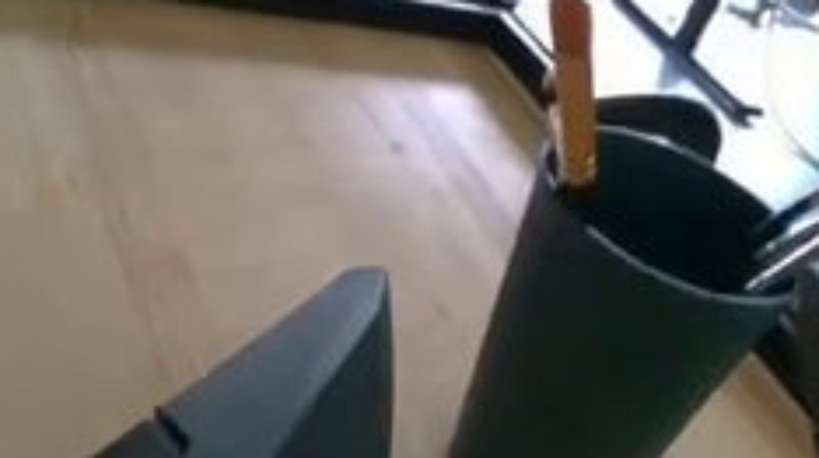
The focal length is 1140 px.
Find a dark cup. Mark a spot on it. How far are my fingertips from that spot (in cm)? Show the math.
Where the fingertips would meet: pixel (620, 304), depth ≈ 10.9 cm
Dark cup: pixel (621, 326), depth ≈ 29.3 cm
Forward = object depth - fingertip depth = 29.3 - 10.9 = 18.4 cm
Right of the fingertips ≈ 1.8 cm
Down from the fingertips ≈ 3.7 cm
Straight-line distance = √(forward² + right² + down²) = √(18.4² + 1.8² + 3.7²) = 18.9 cm
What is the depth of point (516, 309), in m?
0.317
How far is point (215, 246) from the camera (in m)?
0.401
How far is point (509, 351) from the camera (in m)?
0.321
